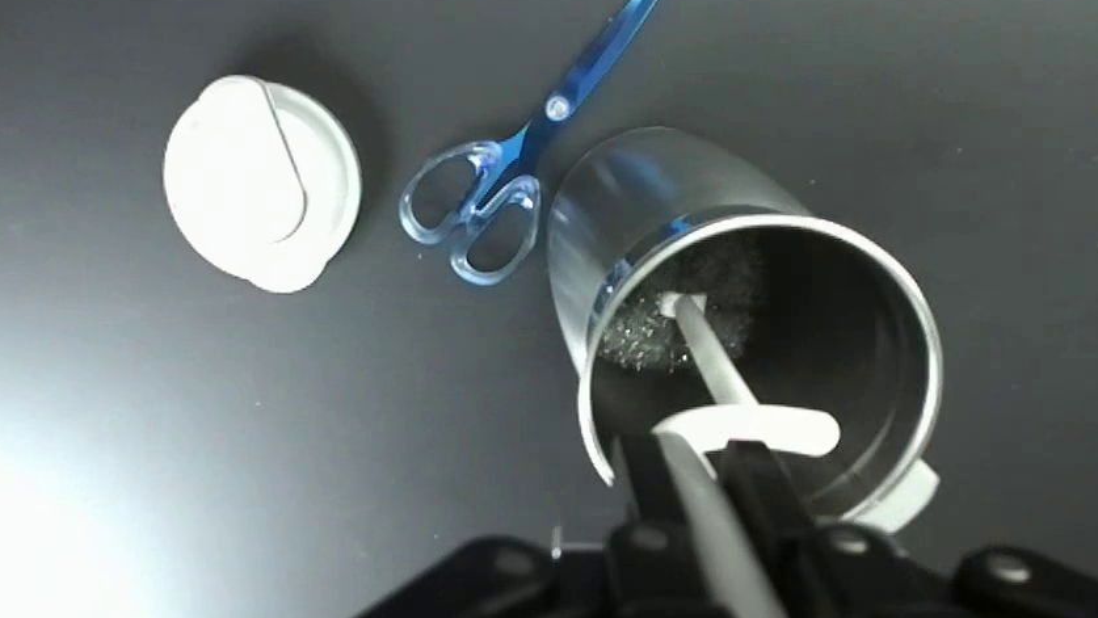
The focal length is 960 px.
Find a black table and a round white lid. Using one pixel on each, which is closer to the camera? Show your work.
Black table: at (415, 431), depth ≈ 48.3 cm
Round white lid: at (261, 185), depth ≈ 42.9 cm
Depths: 42.9 < 48.3
Closer: round white lid
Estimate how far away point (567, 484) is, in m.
0.49
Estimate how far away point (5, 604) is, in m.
0.52
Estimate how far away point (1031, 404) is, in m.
0.47
